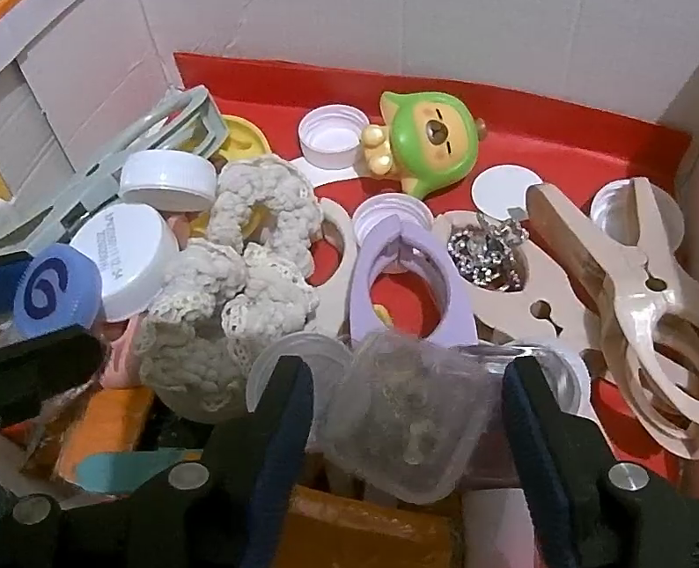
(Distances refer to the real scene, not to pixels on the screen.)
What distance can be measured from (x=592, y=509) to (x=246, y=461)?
0.181ft

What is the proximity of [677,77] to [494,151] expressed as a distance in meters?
0.09

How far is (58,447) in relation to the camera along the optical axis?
0.499 ft

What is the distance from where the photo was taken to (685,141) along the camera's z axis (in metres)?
0.20

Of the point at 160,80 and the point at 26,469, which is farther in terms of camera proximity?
the point at 160,80

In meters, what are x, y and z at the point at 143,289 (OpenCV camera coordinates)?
(-0.060, 0.002, 0.151)

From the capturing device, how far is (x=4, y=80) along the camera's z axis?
0.17m

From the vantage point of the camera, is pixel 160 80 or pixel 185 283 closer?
pixel 185 283

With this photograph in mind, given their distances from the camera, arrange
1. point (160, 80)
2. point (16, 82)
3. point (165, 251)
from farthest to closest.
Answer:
point (160, 80) > point (16, 82) > point (165, 251)

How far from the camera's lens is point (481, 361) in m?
0.12

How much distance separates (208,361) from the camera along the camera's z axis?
140mm

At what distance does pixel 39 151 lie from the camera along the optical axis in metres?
0.20

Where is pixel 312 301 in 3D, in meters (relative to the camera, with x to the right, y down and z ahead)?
(-0.011, 0.005, 0.155)

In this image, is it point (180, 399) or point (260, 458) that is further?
point (180, 399)

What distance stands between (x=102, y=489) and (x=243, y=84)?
20.1 centimetres

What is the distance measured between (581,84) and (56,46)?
8.82 inches

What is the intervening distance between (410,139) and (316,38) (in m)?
0.07

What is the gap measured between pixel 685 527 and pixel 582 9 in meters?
0.18

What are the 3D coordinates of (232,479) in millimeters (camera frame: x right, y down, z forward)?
(-19, 31, 82)

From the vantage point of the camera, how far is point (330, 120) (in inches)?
9.47

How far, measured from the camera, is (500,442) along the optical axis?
117 millimetres

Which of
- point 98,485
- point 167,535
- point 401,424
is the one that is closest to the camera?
point 167,535

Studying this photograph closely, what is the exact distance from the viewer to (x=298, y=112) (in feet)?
0.84
